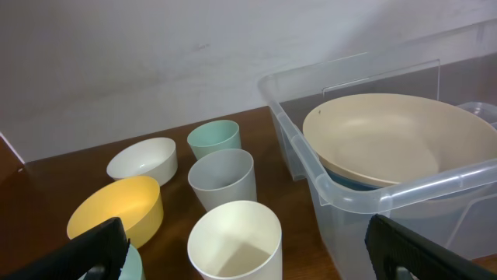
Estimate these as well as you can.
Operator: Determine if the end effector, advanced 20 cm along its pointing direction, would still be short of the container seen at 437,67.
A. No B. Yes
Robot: B.
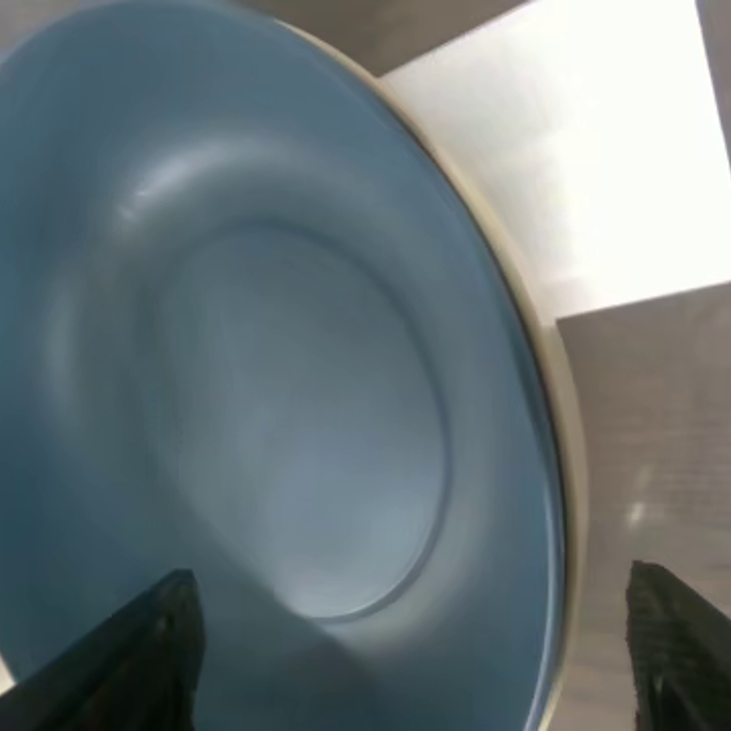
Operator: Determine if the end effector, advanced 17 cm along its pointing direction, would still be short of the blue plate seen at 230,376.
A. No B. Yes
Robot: A.
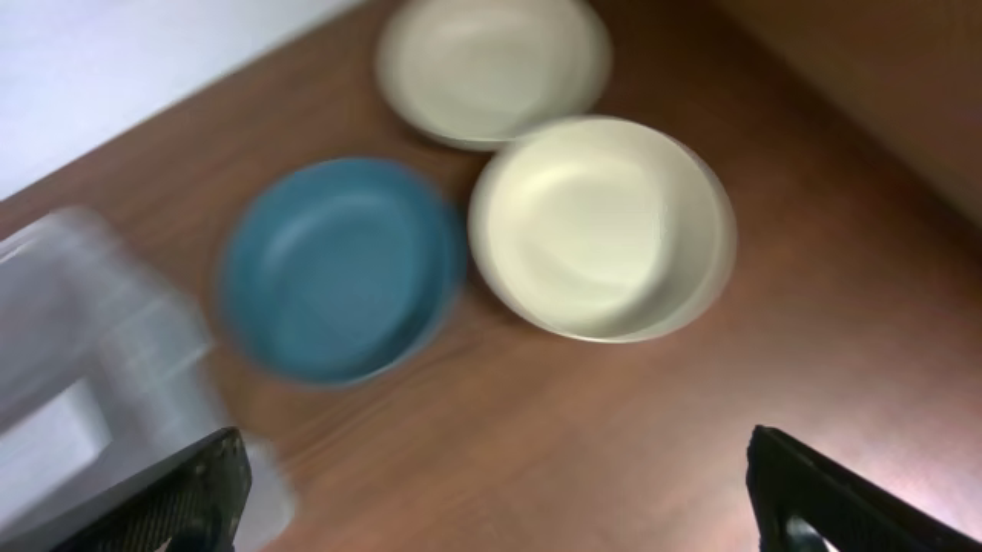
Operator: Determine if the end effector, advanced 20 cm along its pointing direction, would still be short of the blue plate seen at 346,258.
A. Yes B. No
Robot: A.
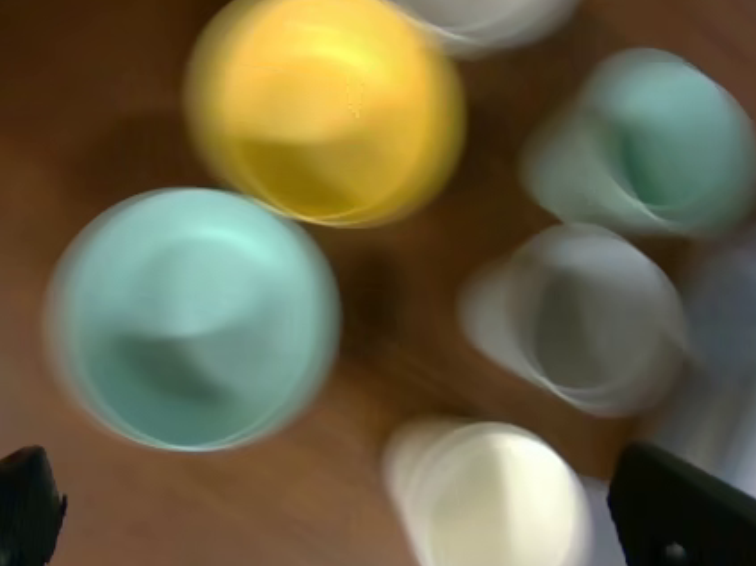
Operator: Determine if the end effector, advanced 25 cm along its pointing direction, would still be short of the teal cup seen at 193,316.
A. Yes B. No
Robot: B.
